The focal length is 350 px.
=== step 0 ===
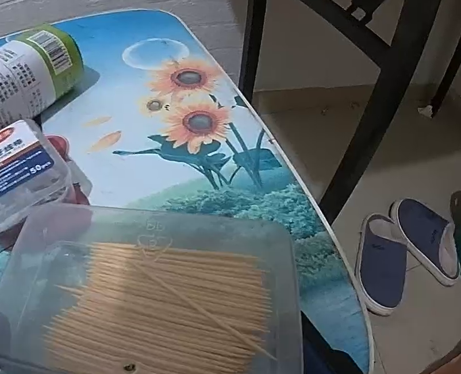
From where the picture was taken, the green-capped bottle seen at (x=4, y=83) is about 0.148 metres away.
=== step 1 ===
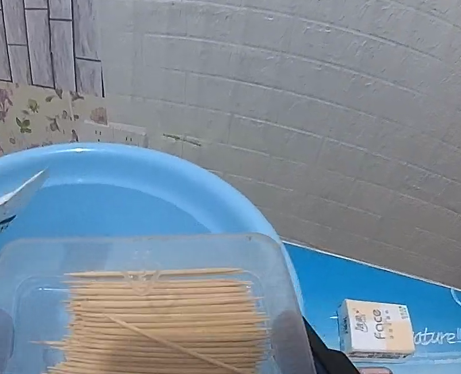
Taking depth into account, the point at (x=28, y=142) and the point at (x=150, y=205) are 0.860 metres apart.
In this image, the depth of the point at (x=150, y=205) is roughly 0.250 metres.
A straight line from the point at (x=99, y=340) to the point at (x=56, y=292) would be 0.020 metres long.
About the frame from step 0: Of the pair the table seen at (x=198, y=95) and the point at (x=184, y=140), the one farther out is the table seen at (x=198, y=95).
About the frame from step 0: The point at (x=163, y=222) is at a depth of 0.116 metres.
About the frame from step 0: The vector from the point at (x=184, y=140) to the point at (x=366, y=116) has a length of 0.347 metres.
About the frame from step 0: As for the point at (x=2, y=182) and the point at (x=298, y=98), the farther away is the point at (x=298, y=98).
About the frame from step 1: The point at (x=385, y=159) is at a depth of 0.708 metres.
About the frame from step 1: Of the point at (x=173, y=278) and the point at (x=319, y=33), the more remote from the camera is the point at (x=319, y=33).
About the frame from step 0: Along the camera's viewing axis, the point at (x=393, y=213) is 0.853 metres out.
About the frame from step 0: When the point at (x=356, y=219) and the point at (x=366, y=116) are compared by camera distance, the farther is the point at (x=356, y=219).
